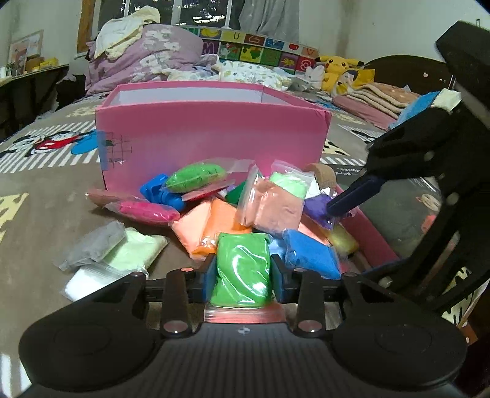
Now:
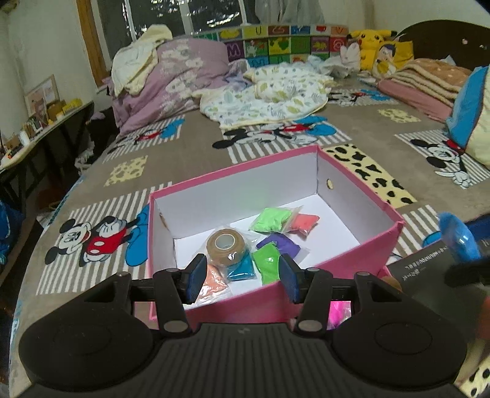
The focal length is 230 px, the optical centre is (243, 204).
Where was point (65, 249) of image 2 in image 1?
[14, 150]
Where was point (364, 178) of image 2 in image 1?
hidden
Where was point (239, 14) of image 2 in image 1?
[224, 17]
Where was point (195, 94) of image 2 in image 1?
[164, 71]
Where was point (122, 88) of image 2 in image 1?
[102, 52]
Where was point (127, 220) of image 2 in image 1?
[81, 132]
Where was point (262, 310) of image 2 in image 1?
[196, 140]
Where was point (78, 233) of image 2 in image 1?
[31, 140]
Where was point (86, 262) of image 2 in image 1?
[32, 154]
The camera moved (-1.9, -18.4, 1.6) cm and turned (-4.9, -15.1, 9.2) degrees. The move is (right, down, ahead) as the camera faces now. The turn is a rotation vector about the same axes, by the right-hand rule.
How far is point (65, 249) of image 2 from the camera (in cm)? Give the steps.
Match in image 1: (14, 150)
Lens distortion: too large to triangulate
Depth ≈ 41.1 cm
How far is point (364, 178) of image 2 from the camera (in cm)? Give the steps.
Match in image 1: hidden, so can't triangulate
Depth ≈ 44.1 cm
